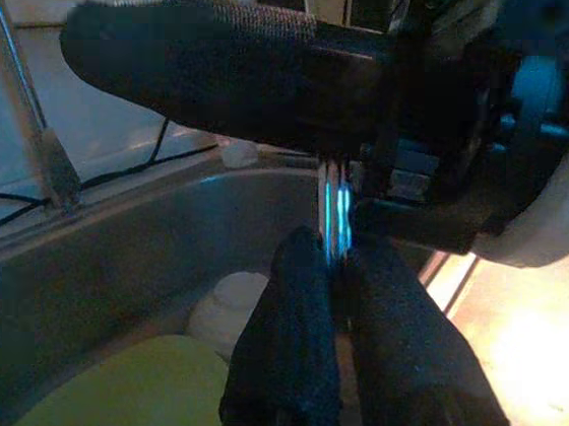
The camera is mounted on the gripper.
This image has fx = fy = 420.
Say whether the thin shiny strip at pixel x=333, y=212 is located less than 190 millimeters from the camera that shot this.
yes

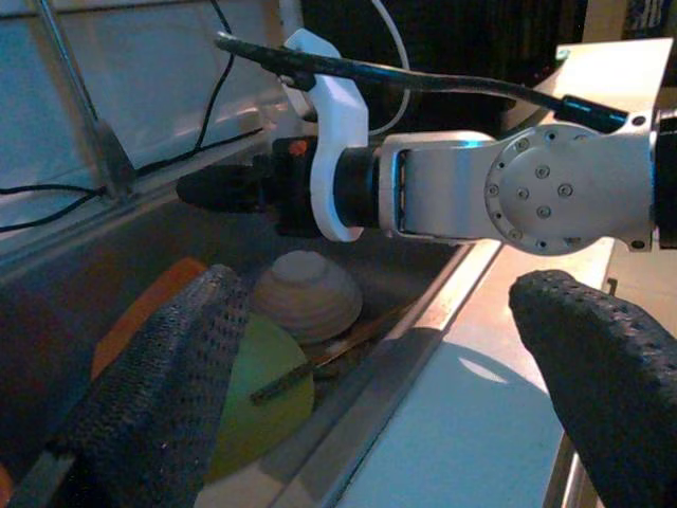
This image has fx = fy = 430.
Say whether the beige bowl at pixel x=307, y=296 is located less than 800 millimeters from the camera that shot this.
yes

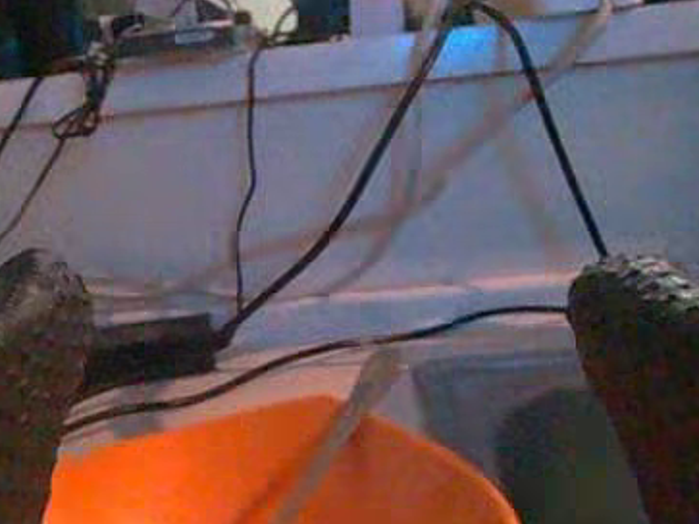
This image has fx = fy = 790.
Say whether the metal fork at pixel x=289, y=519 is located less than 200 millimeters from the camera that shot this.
no

